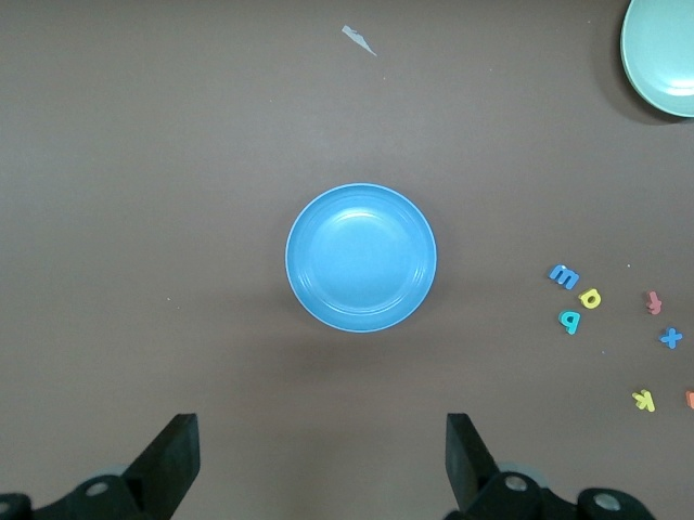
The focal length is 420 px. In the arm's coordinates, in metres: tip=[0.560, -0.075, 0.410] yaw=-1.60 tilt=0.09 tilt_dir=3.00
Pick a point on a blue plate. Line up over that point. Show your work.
Blue plate: pixel (360, 260)
Spot straight below the gripper: (345, 258)
Error right in the picture ≈ 0.020 m
Error up in the picture ≈ -0.003 m
Picture right, in the arm's axes = (cos(yaw), sin(yaw)) = (cos(-1.60), sin(-1.60)) = (-0.029, -1.000)
Picture up, in the arm's axes = (-sin(yaw), cos(yaw)) = (1.000, -0.029)
Move = error right × picture right + error up × picture up = 0.020 × (-0.029, -1.000) + (-0.003) × (1.000, -0.029) = (-0.004, -0.020) m
Goal = tip + move = (0.560, -0.075) + (-0.004, -0.020) = (0.556, -0.095) m
Distance to move = √((-0.004)² + (-0.020)²) = 0.02040 m
Lined up to begin with (within 0.02 m)? 0.02040 ≥ 0.02, so no
